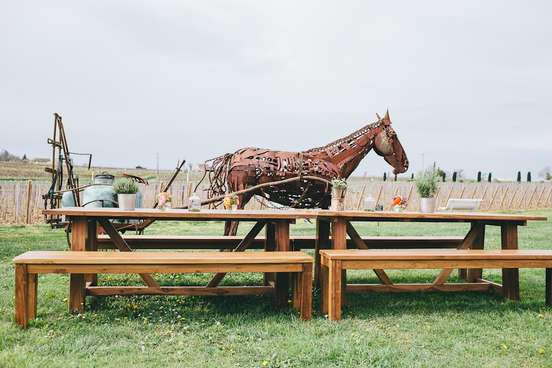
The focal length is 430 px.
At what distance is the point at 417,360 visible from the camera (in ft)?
9.55

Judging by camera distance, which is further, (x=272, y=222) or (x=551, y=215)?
(x=551, y=215)

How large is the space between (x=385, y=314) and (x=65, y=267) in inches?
111

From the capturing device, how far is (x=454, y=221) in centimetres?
458

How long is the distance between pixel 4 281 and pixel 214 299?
103 inches

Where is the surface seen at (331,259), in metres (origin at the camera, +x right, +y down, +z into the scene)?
(0.49, 0.66, 3.74)

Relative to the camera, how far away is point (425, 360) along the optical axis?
291cm

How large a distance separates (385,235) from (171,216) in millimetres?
8044

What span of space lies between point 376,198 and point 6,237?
49.9 ft

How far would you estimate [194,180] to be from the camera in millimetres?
27688

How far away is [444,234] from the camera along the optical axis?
35.3 ft

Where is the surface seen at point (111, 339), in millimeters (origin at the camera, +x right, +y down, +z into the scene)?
(-1242, 1177, 3240)

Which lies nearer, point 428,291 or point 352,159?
point 428,291

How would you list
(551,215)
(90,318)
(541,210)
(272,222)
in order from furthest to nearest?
(541,210)
(551,215)
(272,222)
(90,318)

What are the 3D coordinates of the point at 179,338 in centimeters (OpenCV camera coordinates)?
(-74, 119, 328)

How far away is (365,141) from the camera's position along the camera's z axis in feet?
21.9

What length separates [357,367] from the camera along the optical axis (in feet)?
9.06

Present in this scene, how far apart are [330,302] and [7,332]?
256 centimetres

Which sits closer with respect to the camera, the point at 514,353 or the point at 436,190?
the point at 514,353

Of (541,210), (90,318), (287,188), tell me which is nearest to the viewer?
(90,318)

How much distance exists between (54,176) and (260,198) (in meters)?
11.3

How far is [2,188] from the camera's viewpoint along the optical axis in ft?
43.8

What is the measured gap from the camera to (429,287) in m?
4.66
